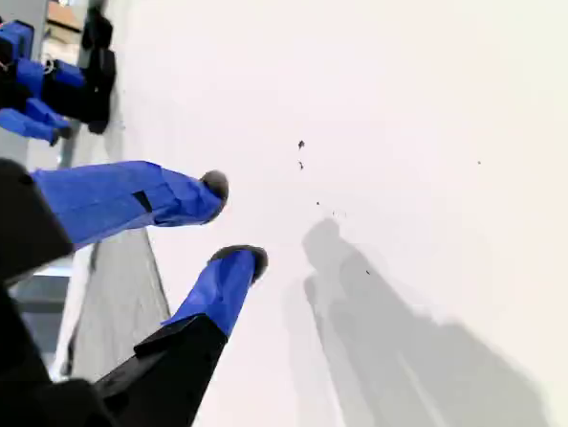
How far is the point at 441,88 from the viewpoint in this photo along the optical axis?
0.380 ft

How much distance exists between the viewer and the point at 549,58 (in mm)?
92

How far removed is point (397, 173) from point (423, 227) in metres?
0.018

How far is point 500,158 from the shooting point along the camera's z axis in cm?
9.9

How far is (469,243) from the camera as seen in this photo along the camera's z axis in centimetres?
10.2

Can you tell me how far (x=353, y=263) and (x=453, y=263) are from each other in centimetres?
3.3

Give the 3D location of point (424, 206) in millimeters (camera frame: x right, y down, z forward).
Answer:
(37, -2, 113)

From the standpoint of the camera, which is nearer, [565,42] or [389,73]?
[565,42]

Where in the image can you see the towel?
(116, 300)

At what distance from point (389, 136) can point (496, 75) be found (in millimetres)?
33

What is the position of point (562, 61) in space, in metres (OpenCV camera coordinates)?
(0.058, -0.031, 0.090)

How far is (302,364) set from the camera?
0.145 metres

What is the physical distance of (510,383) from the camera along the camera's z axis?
0.297 feet

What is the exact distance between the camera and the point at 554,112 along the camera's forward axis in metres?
0.090

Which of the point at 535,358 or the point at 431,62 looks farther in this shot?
the point at 431,62

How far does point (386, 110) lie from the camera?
130mm
